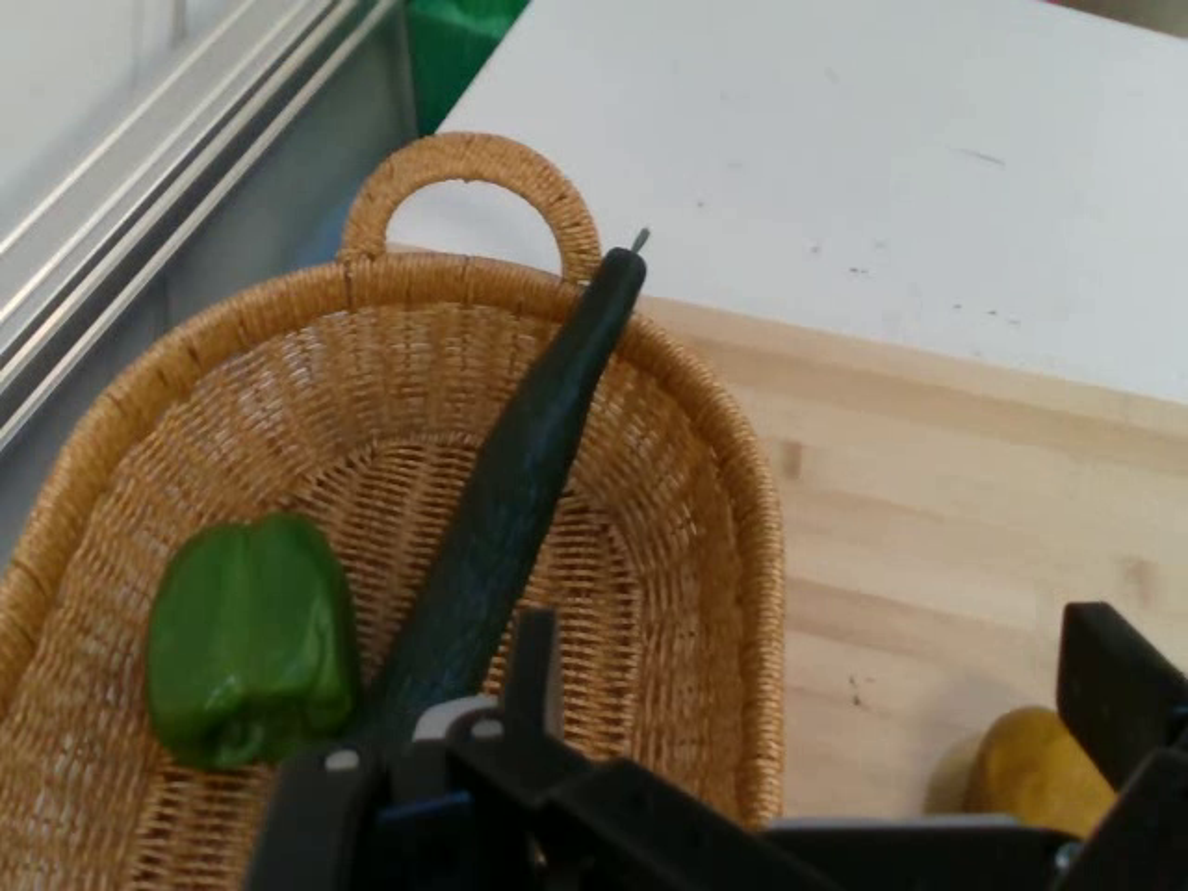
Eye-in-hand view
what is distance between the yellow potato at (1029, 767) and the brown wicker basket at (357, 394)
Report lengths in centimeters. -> 30.3 cm
